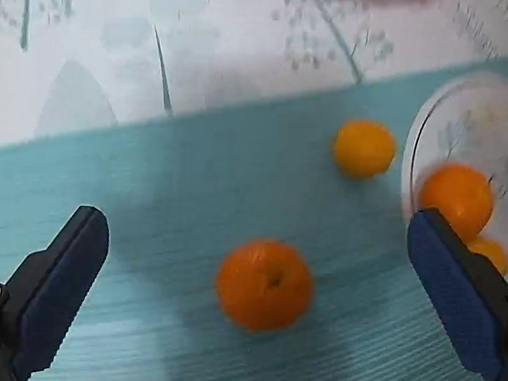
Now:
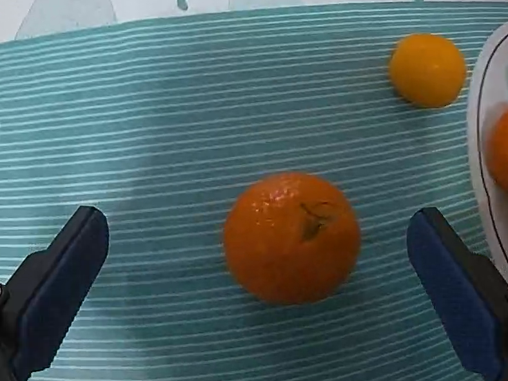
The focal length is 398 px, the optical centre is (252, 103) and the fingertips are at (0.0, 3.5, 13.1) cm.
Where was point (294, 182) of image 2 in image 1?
[262, 249]
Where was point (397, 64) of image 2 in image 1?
[337, 148]
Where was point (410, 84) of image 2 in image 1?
[348, 163]
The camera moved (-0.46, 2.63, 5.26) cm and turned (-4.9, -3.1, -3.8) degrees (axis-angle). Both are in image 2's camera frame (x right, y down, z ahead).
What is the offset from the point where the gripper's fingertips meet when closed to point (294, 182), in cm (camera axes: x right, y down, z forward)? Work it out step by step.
Same point in image 1: (262, 249)
Lens distortion: too large to triangulate
Depth by eye ≈ 12.4 cm
Right of the camera = (x - centre x) · depth / focal length = (294 - 252) · 12.4 / 398 = 1.3 cm
Down from the camera = (y - centre y) · depth / focal length = (182 - 103) · 12.4 / 398 = 2.5 cm
Offset = (right, down, depth) - fingertips = (1.3, 2.5, 12.4) - (0.0, 3.5, 13.1) = (1.3, -1.0, -0.7) cm
Between the fingers? maybe
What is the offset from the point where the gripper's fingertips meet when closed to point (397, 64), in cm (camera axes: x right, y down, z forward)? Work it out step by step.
Same point in image 1: (337, 148)
Lens distortion: too large to triangulate
Depth by eye ≈ 16.2 cm
Right of the camera ≈ 6.2 cm
Down from the camera ≈ -1.7 cm
Offset = (right, down, depth) - fingertips = (6.2, -1.7, 16.2) - (0.0, 3.5, 13.1) = (6.2, -5.2, 3.1) cm
Between the fingers? no
